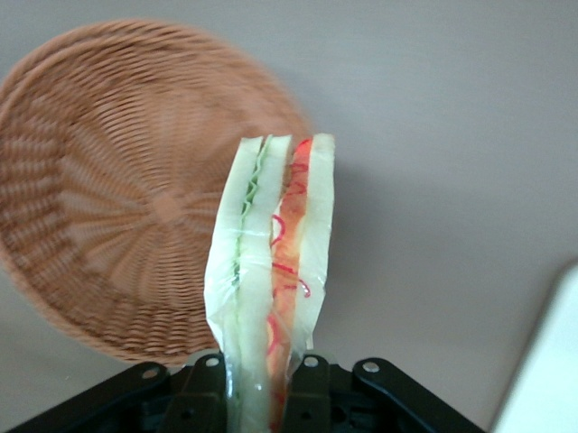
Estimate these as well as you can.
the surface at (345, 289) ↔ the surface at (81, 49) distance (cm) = 30.4
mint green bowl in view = nope
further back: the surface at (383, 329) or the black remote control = not in this picture
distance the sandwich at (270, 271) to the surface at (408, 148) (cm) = 23.4
